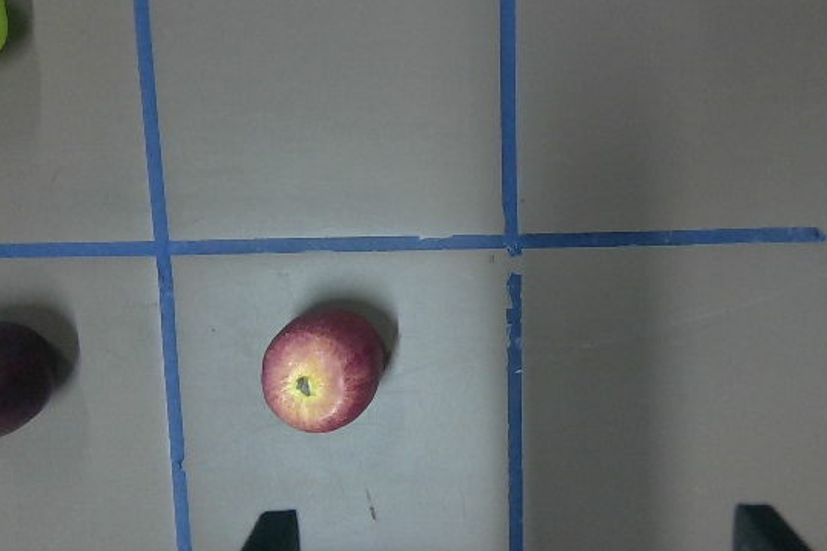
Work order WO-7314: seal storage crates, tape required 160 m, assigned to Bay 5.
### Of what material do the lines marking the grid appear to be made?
Adhesive tape

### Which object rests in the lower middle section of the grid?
A red apple with a yellow patch

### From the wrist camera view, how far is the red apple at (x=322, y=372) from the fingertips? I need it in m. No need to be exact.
Roughly 0.29 m.

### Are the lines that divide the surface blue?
Yes, the lines that divide the surface are blue.

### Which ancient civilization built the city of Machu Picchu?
Machu Picchu was built by the Inca civilization.

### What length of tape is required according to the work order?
The work order requires 160 m of tape.

